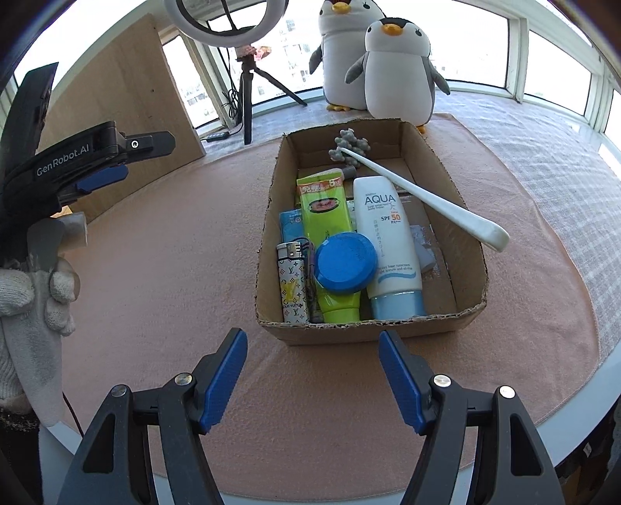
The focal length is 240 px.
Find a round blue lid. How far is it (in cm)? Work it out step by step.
Pixel: (346, 260)
Endpoints: (315, 262), (377, 262)
Size in the image = 377 − 315 = 62 px
Real size ≈ 4.6 cm
Distance = focal length × real size ÷ size in the image = 240 × 4.6 ÷ 62 = 17.8 cm
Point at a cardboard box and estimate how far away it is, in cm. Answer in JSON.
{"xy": [456, 291], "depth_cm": 18.6}
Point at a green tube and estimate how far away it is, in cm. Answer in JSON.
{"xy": [322, 193], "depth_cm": 21.9}
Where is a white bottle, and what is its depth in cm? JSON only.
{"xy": [395, 290], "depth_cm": 17.1}
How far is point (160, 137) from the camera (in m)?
0.123
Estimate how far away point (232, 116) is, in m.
0.472
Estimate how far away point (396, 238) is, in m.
0.183
